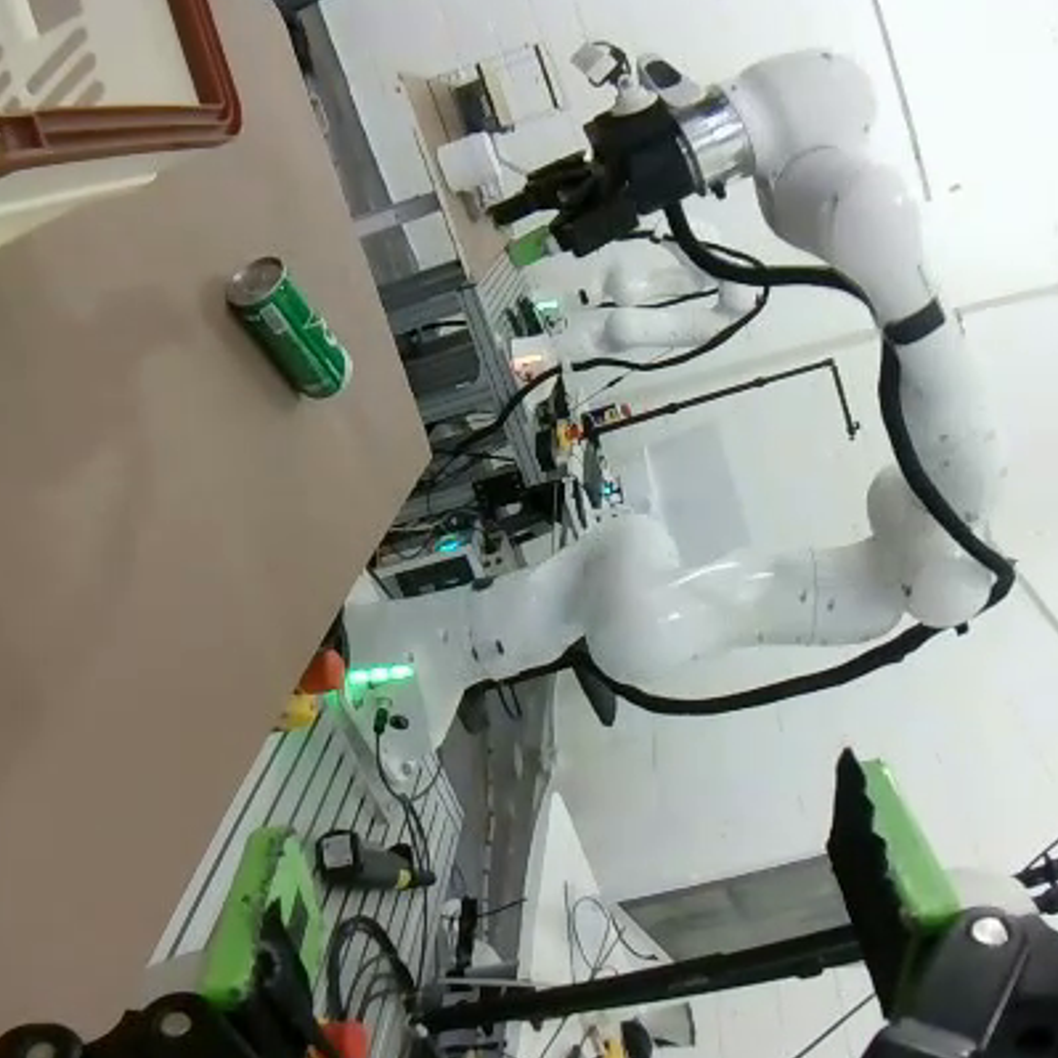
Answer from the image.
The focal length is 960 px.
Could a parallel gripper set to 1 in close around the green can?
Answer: No.
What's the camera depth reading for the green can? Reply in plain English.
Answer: Looks like 29 in.
